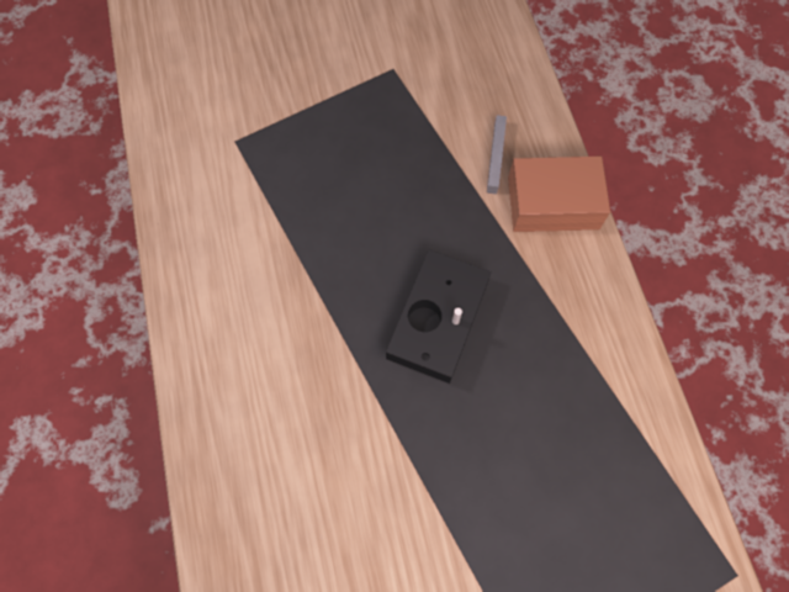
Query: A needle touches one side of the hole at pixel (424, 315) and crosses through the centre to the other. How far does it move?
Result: 37 mm.
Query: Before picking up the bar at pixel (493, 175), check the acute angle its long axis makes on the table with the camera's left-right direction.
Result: 81°.
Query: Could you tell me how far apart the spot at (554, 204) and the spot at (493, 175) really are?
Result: 85 mm.
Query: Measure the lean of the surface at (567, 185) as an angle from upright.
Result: 90°.
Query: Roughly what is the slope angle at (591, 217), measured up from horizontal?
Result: 88°.
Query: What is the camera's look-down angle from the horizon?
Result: 69°.
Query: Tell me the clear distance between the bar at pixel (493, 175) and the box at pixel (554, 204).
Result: 11 mm.
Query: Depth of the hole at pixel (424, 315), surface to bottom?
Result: 26 mm.
